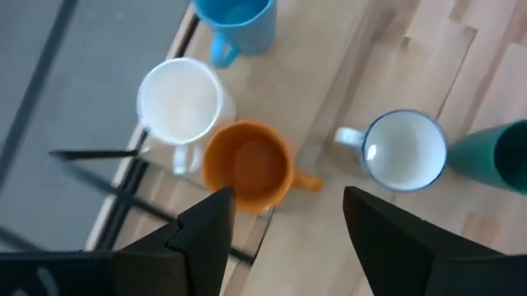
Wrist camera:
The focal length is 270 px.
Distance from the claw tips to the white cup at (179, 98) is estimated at 20 centimetres.
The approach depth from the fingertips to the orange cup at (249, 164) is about 20 centimetres.
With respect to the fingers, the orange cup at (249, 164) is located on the left.
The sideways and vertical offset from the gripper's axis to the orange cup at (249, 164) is 3 centimetres to the left and 7 centimetres down.
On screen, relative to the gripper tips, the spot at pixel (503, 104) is higher.
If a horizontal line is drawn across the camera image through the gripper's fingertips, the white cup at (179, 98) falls above it.
